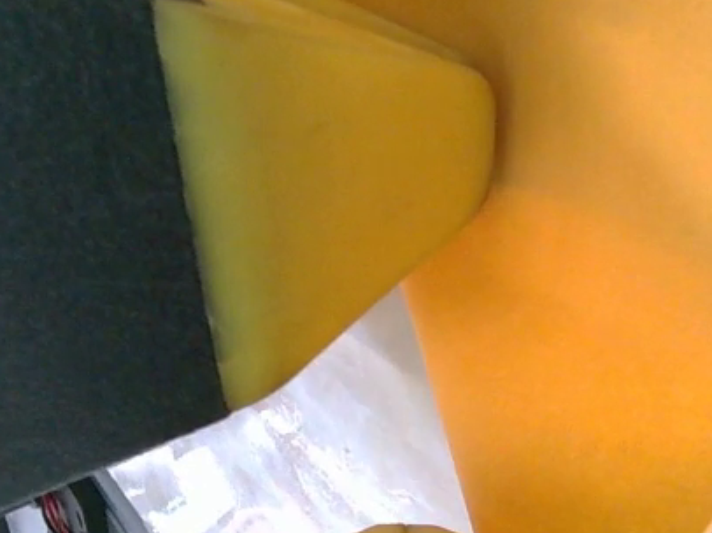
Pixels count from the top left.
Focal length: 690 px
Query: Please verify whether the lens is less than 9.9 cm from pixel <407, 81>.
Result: Yes
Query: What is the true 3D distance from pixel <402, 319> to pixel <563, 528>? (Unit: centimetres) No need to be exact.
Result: 4 cm
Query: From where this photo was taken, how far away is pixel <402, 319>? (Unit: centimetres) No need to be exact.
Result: 11 cm
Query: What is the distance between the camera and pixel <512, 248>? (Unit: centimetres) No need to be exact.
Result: 8 cm
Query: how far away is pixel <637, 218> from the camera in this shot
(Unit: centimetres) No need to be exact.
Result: 7 cm
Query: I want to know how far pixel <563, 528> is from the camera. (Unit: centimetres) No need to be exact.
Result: 9 cm
